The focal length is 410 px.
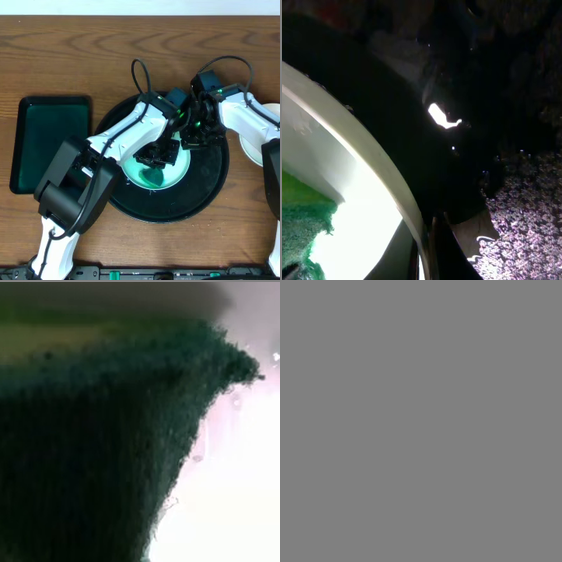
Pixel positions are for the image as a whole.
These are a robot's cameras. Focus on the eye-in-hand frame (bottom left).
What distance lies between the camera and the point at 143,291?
71 mm

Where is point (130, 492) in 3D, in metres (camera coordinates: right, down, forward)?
(-0.002, 0.013, 0.073)

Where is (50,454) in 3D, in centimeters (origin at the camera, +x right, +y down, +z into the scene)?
(-1.6, 0.6, 7.0)

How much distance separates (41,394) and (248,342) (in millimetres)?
40

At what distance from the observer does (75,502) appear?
0.232ft

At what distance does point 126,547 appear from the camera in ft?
0.242

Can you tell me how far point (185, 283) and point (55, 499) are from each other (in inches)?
1.68

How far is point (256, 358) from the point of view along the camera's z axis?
8.3cm

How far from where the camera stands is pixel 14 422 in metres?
0.068

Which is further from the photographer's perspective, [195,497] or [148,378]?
[195,497]

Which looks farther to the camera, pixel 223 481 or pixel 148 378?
pixel 223 481

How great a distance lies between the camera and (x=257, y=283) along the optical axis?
73 mm

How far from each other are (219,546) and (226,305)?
6.5 centimetres

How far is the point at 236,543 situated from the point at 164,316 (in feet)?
0.222

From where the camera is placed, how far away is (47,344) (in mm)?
69

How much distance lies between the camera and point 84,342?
7.0cm

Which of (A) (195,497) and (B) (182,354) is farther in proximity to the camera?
(A) (195,497)
